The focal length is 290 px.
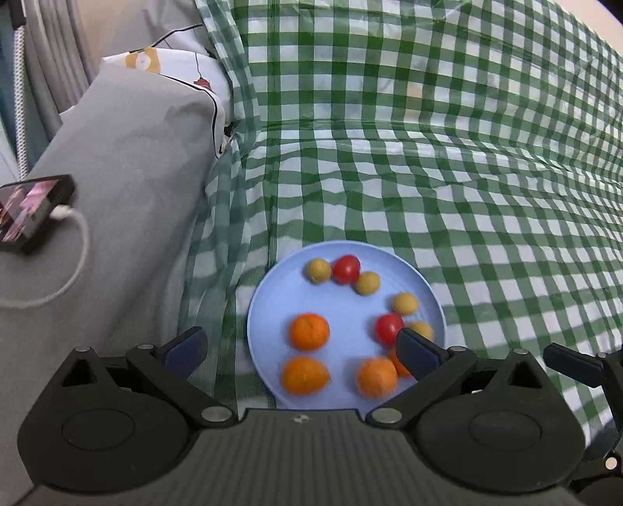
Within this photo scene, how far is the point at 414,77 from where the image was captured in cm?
43.7

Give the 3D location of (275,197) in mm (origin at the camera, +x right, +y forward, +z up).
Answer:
(-37, 374, 82)

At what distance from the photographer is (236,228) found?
336 mm

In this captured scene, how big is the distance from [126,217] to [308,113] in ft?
1.305

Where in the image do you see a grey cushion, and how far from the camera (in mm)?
(129, 155), 232 mm

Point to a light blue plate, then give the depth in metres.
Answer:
(343, 299), 0.298 metres

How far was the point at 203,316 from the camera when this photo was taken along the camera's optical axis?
0.827 ft

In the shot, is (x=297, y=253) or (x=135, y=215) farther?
(x=297, y=253)

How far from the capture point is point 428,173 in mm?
431

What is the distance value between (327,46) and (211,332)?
18.88 inches

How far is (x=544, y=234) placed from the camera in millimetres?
363

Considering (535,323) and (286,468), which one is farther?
(535,323)

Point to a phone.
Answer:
(29, 210)

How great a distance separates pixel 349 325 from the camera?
281 millimetres

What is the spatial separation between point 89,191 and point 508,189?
59.9 cm

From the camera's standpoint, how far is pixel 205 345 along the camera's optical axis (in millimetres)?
132

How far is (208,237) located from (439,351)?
0.283 meters

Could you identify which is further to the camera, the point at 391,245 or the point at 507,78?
the point at 507,78

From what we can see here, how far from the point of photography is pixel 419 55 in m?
0.404

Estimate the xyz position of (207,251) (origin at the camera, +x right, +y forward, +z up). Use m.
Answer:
(-0.107, 0.310, 0.009)
